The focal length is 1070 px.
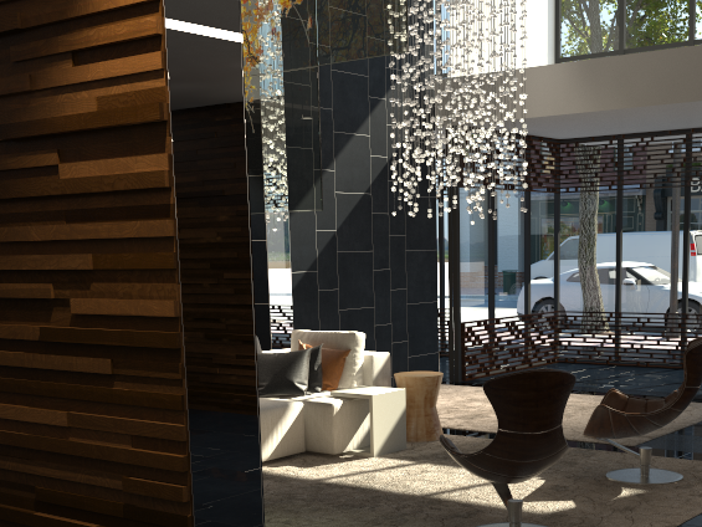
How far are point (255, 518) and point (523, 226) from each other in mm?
10125

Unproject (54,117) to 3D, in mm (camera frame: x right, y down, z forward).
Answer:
(-919, -438, 3526)

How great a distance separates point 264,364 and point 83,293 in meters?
4.65

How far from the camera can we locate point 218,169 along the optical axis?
133 inches

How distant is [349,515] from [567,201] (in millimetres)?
8487

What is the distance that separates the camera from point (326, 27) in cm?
447

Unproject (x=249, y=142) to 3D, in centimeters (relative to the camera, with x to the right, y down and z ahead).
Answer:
(-43, -50, 476)

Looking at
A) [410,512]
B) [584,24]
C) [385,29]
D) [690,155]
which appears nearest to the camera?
[385,29]

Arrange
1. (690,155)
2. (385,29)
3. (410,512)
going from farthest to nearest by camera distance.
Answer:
(690,155), (410,512), (385,29)

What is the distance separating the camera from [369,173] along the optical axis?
10.9 m

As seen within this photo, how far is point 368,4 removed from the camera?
14.2 feet

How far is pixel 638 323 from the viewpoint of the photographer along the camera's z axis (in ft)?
42.9

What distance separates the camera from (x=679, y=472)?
682 cm

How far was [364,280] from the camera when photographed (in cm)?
1083

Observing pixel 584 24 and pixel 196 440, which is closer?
pixel 196 440

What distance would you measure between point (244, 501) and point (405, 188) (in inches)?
277

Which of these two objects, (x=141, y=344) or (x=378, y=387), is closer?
(x=141, y=344)

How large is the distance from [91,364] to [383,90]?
7948mm

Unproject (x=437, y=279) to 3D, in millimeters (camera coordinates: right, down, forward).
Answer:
(954, 181, 11812)

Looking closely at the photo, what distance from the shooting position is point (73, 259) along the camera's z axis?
11.5 ft

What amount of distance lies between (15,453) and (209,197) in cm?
125

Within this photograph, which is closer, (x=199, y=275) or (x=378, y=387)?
(x=199, y=275)

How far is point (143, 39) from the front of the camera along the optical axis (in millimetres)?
3286
